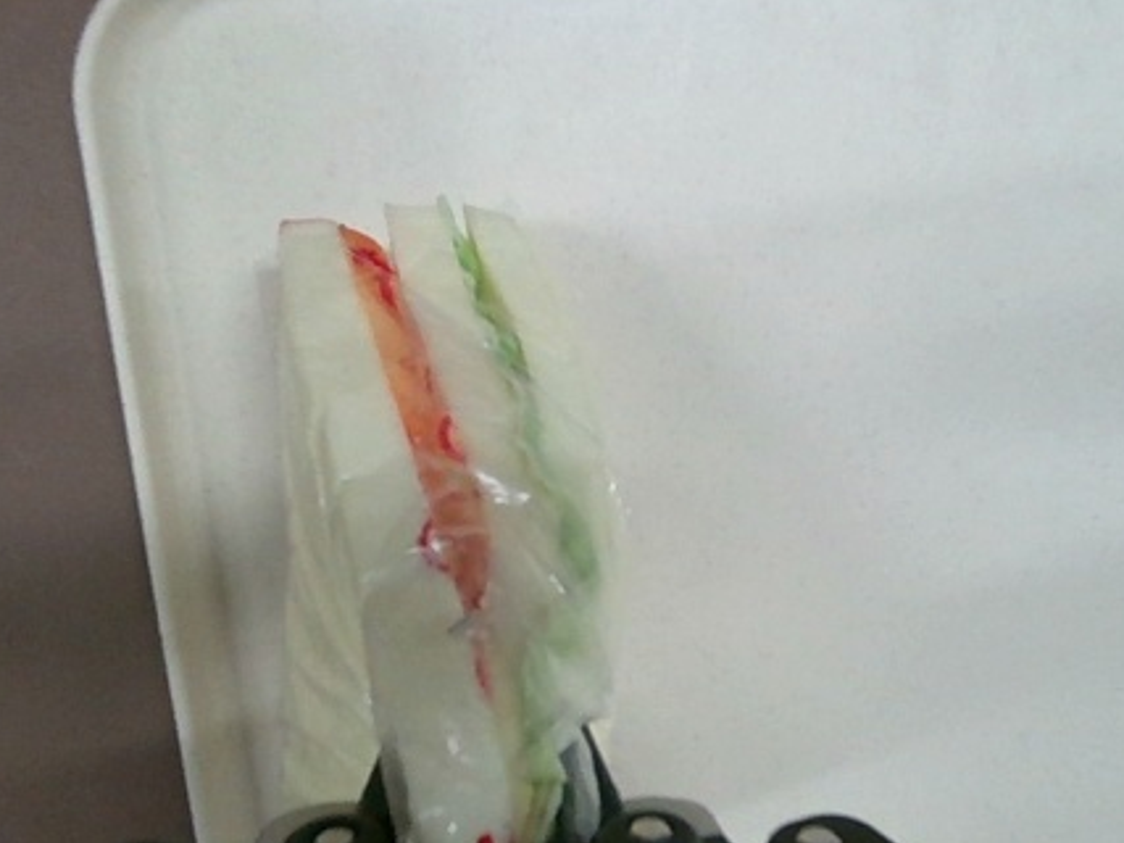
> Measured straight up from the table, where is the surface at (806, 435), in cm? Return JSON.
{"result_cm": 0.0}
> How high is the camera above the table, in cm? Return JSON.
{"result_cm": 24.1}
